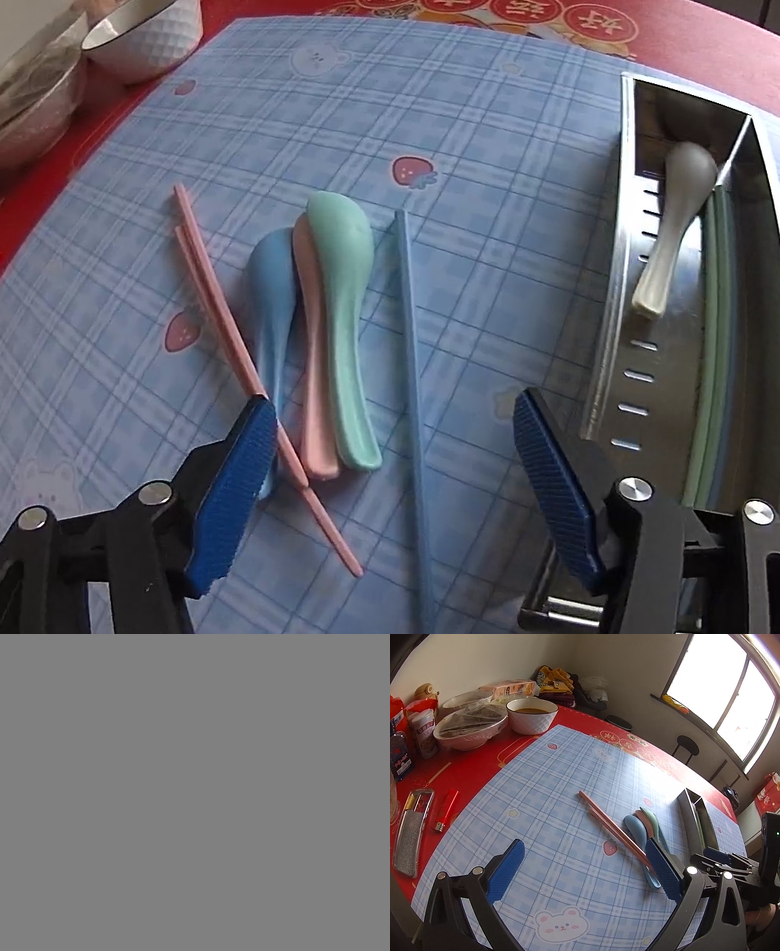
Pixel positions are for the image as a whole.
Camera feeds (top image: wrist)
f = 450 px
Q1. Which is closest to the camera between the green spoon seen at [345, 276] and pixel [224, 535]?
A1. pixel [224, 535]

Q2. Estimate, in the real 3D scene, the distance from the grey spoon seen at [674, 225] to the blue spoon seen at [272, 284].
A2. 20.9 centimeters

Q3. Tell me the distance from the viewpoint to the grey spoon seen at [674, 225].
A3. 20.1 centimeters

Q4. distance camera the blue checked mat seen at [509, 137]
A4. 25.6 centimeters

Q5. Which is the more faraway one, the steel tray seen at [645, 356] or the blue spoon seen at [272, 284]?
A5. the blue spoon

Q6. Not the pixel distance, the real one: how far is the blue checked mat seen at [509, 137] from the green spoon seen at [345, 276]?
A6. 14.1 centimeters

